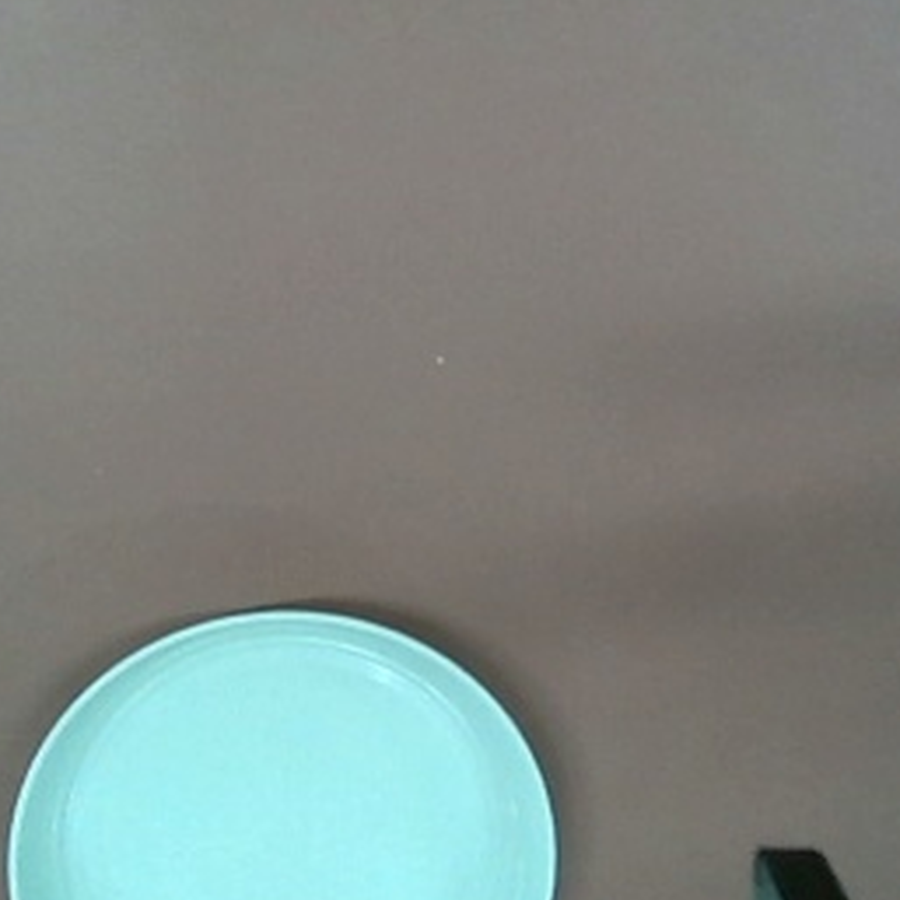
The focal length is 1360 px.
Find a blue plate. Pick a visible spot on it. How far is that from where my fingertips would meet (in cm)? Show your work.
Where the fingertips would meet: at (366, 876), depth ~ 16.4 cm
Blue plate: at (288, 835), depth ~ 51.2 cm
Forward = object depth - fingertip depth = 51.2 - 16.4 = 34.8 cm
Right of the fingertips ~ -5.2 cm
Down from the fingertips ~ 11.1 cm
Total distance = sqrt(forward**2 + right**2 + down**2) = sqrt(34.8**2 + (-5.2)**2 + 11.1**2) = 36.9 cm
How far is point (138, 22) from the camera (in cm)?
46.0
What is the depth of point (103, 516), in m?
0.49
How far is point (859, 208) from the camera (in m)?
0.49
